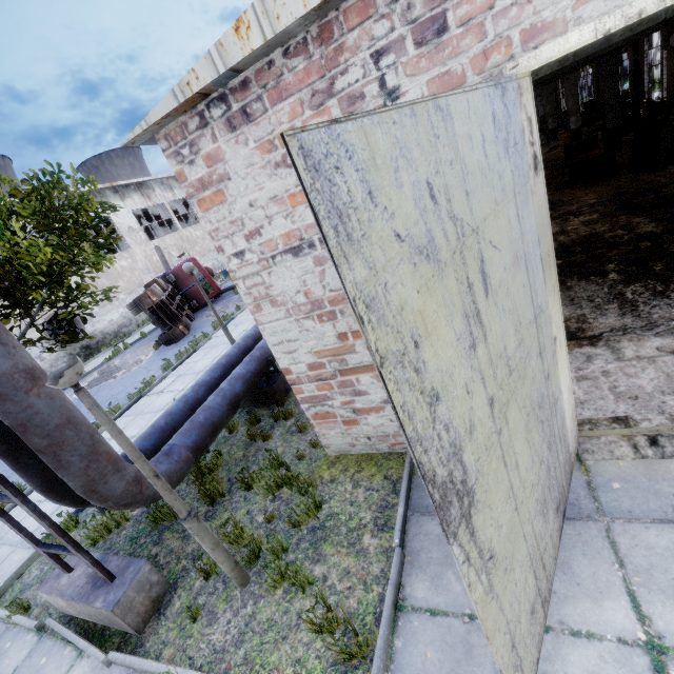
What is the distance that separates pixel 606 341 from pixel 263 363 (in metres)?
6.22

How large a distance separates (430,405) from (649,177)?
1479 cm

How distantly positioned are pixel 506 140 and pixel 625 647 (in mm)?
3804

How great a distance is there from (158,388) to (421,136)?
41.8 feet

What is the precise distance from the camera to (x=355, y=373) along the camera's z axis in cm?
460

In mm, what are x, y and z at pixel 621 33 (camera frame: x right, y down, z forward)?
(5105, -5445, 6039)

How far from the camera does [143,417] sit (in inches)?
400

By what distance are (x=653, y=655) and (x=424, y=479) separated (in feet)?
9.53

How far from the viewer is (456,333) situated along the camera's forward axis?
1.56m

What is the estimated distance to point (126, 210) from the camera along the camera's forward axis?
2662cm

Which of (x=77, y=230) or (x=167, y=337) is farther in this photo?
(x=167, y=337)

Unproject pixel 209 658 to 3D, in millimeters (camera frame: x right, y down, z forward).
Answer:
(-1380, 3470, 3635)

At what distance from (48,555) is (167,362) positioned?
364 inches

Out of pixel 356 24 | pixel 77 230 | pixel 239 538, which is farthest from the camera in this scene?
pixel 77 230

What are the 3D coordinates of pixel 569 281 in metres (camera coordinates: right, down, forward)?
(5.03, -1.20, 7.30)

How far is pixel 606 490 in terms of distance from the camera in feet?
11.7

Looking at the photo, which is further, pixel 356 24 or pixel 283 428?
pixel 283 428

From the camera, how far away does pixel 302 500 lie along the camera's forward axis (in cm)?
459

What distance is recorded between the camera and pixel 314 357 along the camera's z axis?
4672 mm

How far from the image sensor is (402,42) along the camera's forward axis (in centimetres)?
272

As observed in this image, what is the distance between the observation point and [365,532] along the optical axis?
4199 millimetres

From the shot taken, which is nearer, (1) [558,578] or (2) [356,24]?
(2) [356,24]

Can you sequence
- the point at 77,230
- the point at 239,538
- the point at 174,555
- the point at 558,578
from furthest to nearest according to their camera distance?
the point at 77,230
the point at 174,555
the point at 239,538
the point at 558,578
